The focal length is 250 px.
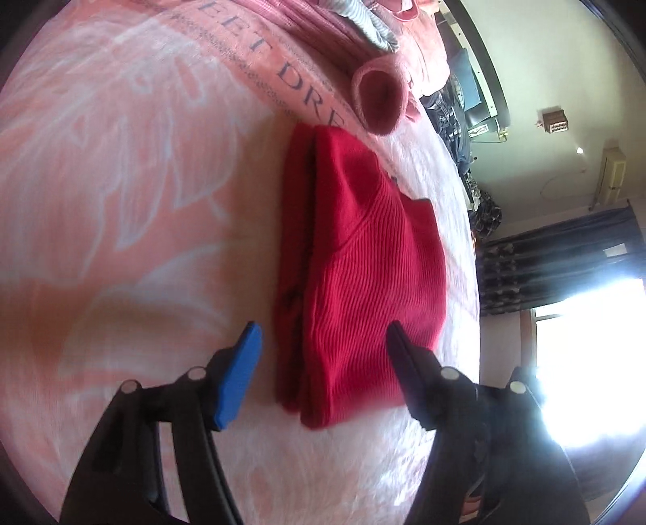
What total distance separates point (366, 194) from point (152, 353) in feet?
0.655

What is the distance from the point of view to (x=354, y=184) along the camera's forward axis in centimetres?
20.9

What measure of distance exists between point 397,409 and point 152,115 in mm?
374

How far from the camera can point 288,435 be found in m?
0.144

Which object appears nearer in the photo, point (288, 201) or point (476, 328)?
point (288, 201)

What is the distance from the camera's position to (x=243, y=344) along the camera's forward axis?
94 millimetres

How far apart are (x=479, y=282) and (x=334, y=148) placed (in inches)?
114.06

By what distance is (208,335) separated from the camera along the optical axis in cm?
12.0

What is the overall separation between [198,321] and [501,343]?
9.296ft

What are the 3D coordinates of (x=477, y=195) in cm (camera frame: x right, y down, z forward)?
(136.1, -61.6, 183.7)

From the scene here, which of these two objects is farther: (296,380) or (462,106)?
(462,106)

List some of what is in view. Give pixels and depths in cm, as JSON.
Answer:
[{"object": "red knit garment", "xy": [359, 274], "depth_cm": 17.8}]

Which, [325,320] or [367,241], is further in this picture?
[367,241]

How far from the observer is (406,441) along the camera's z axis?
0.909 feet

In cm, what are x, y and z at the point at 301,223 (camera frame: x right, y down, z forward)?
(-1.7, -3.2, 18.9)

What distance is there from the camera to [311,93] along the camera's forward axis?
0.777 feet

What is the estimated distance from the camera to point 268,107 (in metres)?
0.183

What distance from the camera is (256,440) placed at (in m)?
0.124
